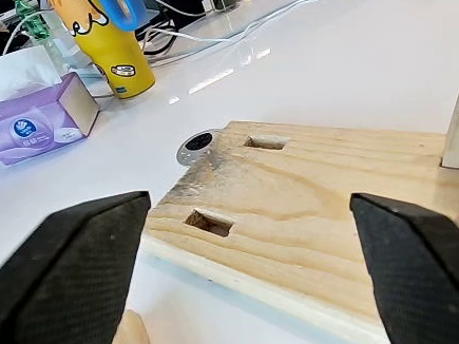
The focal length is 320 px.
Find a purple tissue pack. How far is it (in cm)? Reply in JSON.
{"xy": [36, 123], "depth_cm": 39.9}
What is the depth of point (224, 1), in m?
0.68
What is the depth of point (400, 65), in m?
0.31
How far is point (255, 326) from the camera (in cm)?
16.6
